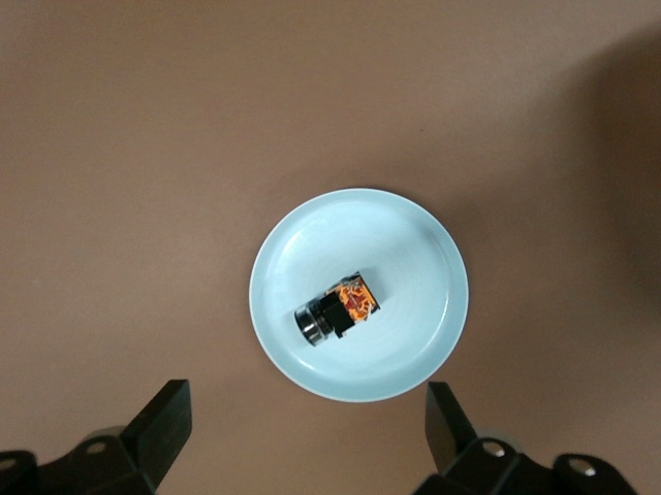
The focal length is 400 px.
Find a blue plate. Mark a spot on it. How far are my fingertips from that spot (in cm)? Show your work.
Where the fingertips would meet: pixel (308, 403), depth ≈ 16.4 cm
Blue plate: pixel (373, 232), depth ≈ 34.2 cm
Forward = object depth - fingertip depth = 34.2 - 16.4 = 17.8 cm
Right of the fingertips ≈ 4.4 cm
Down from the fingertips ≈ -7.9 cm
Distance = √(forward² + right² + down²) = √(17.8² + 4.4² + (-7.9)²) = 20.0 cm
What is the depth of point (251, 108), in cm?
33.8
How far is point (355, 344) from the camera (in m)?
0.358
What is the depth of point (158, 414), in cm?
12.2
